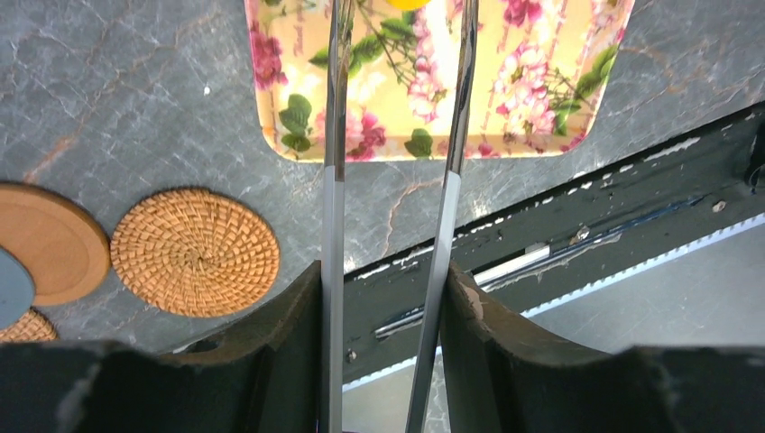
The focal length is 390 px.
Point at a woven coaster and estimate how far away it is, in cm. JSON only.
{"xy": [195, 247], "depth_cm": 26.2}
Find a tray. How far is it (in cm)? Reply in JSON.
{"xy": [548, 40], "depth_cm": 23.7}
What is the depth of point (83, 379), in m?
0.033
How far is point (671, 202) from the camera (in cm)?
33.4
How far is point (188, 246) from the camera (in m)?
0.260
